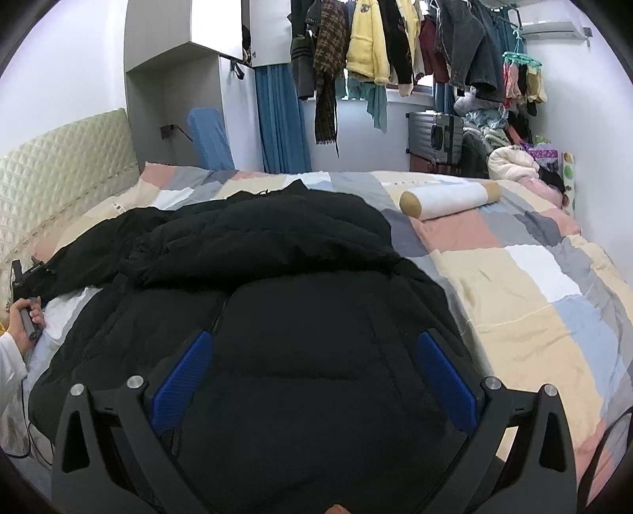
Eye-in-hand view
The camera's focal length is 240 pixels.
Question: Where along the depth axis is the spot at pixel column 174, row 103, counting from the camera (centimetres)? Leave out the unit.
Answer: 116.6

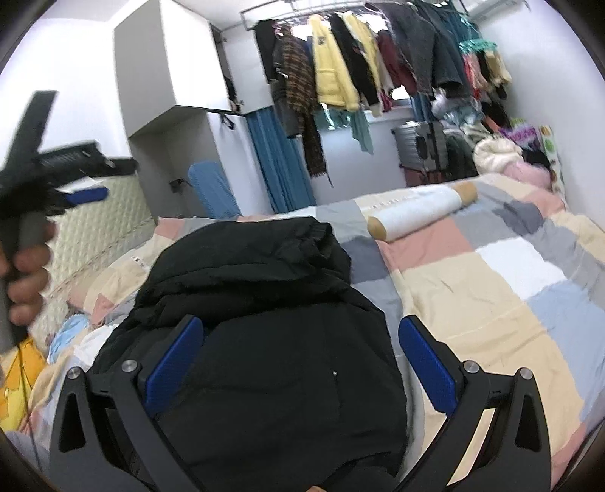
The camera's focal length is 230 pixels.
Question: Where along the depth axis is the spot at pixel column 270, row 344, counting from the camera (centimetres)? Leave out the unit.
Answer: 29.9

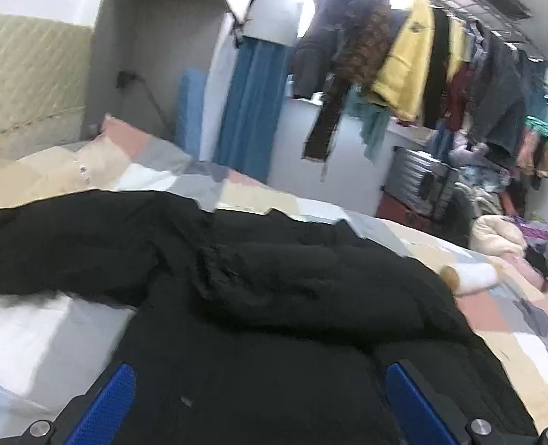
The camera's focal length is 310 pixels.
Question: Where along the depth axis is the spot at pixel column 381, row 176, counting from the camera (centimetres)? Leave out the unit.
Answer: 247.5

